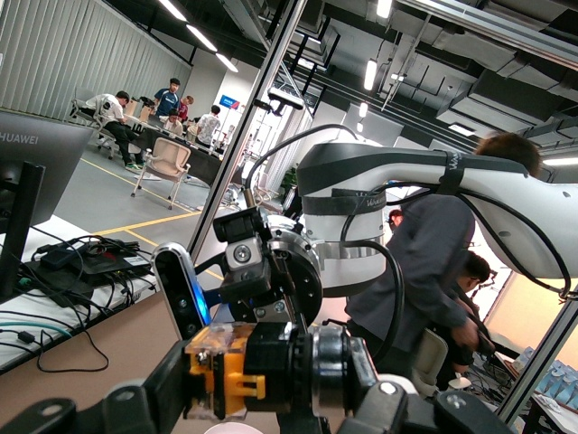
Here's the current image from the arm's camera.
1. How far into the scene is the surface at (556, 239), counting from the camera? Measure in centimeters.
39.6 centimeters
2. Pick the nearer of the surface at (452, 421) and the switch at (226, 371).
the surface at (452, 421)
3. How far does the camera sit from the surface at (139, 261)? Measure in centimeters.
121.3 centimeters
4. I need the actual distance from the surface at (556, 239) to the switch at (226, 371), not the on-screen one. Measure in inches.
16.6 inches
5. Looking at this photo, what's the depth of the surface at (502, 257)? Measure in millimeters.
452 millimeters
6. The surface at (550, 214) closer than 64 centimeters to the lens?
yes
